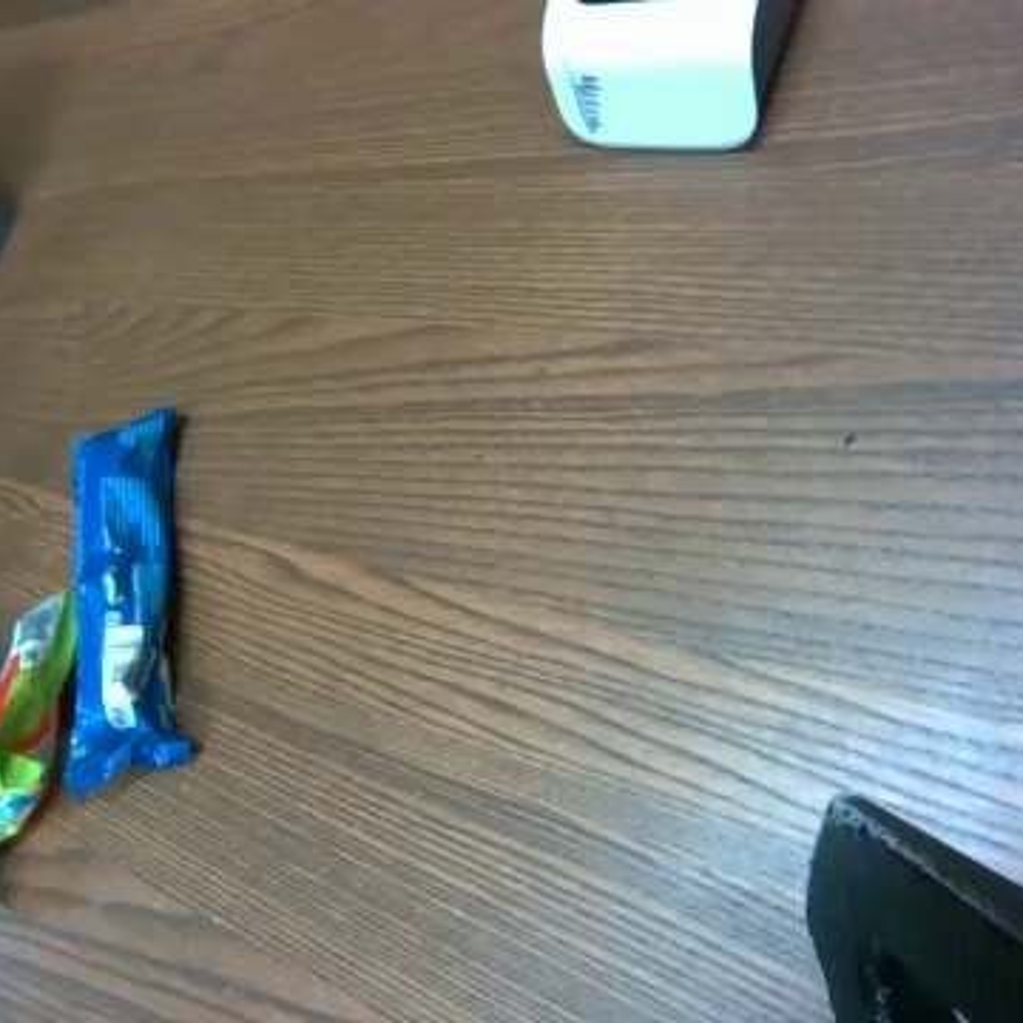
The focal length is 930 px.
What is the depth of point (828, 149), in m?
0.371
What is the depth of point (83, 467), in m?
0.469
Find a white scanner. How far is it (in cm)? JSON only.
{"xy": [660, 66], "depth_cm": 36.4}
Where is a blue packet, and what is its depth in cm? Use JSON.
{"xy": [123, 737], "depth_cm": 40.5}
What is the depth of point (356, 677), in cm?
39.4
